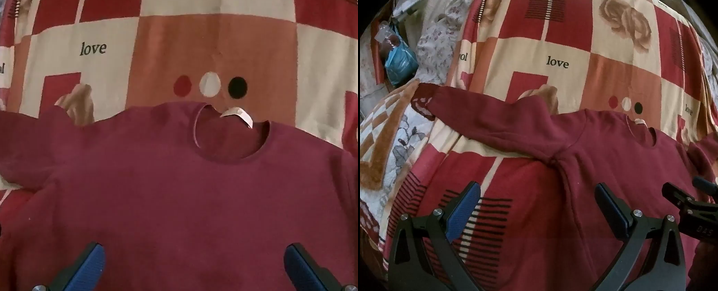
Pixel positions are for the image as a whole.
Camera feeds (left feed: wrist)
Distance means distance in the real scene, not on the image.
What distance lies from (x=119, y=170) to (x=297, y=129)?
0.23 metres

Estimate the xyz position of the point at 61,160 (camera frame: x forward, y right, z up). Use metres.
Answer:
(0.249, -0.154, -0.013)

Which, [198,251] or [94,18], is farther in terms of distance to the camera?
[94,18]

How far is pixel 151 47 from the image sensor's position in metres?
0.32

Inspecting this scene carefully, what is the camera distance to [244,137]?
0.827 ft

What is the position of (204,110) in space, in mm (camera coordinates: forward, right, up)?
(298, 35, 49)

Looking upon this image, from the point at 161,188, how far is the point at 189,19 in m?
0.26

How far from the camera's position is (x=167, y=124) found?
285 millimetres

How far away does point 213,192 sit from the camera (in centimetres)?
19.6

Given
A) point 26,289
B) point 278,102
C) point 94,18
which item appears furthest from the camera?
point 94,18

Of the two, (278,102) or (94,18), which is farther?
(94,18)

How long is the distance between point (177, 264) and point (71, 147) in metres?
0.22

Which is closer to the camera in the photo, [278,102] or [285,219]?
[285,219]

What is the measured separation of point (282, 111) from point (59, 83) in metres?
0.38

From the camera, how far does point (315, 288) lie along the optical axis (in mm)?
59

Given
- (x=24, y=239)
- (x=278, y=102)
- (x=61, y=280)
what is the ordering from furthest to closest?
(x=278, y=102) > (x=24, y=239) > (x=61, y=280)

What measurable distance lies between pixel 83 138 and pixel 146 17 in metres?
0.22

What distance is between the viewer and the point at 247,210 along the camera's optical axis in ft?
0.58

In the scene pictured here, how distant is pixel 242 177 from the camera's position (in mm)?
207

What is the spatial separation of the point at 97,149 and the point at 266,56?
270 millimetres

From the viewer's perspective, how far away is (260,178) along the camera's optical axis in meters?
0.20

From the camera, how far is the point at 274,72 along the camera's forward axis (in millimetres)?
281

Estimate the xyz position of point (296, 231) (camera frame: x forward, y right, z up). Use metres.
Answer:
(0.152, 0.102, -0.071)
